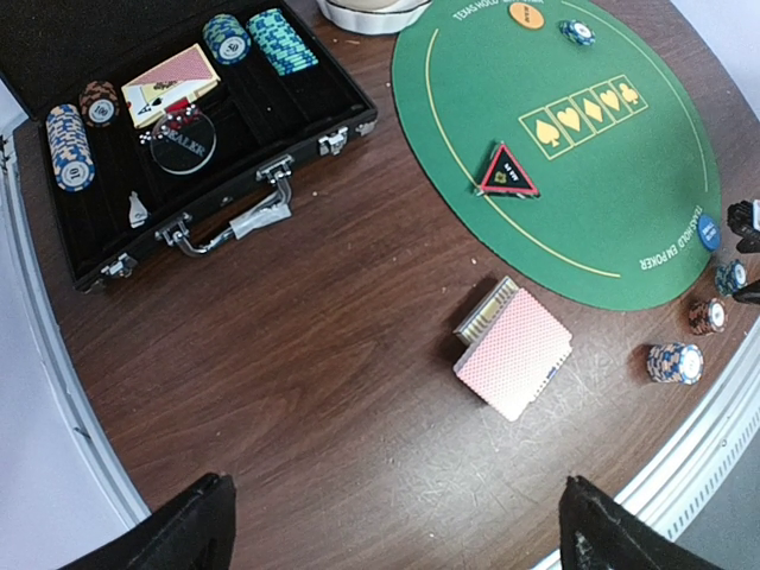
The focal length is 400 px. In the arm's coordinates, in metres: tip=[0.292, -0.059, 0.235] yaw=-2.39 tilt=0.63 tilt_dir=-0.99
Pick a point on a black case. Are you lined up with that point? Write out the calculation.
Black case: pixel (276, 124)
Going straight down, the gripper lands at: (358, 414)
Gap right in the image ~ -0.082 m
Gap up in the image ~ 0.245 m
Image right, in the arm's axes = (cos(yaw), sin(yaw)) = (cos(-2.39), sin(-2.39)) = (-0.731, -0.683)
Image up, in the arm's axes = (-sin(yaw), cos(yaw)) = (0.683, -0.731)
Move = gap right * image right + gap up * image up = -0.082 * (-0.731, -0.683) + 0.245 * (0.683, -0.731) = (0.227, -0.123) m
Target = tip + move = (0.292, -0.059) + (0.227, -0.123) = (0.519, -0.182) m
Length of the move = sqrt(0.227**2 + (-0.123)**2) = 0.258 m
Lined up (within 0.02 m)? 0.258 >= 0.02, so no
